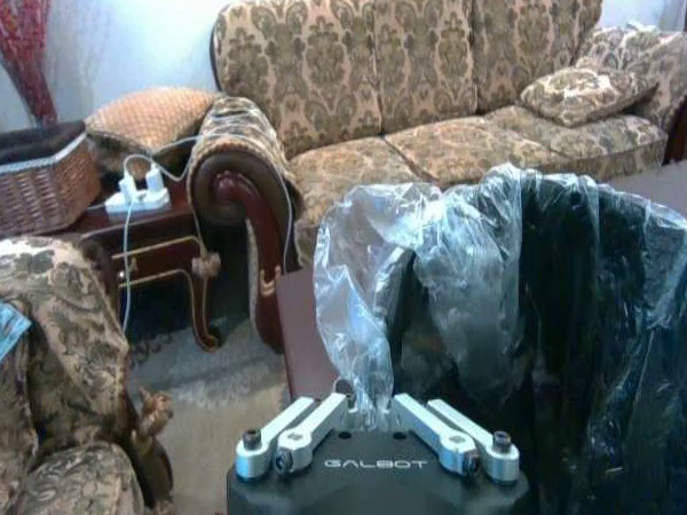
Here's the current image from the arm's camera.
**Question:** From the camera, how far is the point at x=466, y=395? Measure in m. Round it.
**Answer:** ~0.2 m

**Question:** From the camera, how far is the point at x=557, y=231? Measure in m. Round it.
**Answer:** ~0.2 m

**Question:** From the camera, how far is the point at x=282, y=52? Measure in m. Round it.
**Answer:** ~1.7 m

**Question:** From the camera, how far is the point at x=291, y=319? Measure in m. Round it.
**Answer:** ~0.8 m

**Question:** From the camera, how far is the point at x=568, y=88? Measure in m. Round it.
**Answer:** ~1.7 m

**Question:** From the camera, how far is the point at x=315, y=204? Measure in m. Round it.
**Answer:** ~1.4 m

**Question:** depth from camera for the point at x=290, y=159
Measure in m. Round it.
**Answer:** ~1.8 m

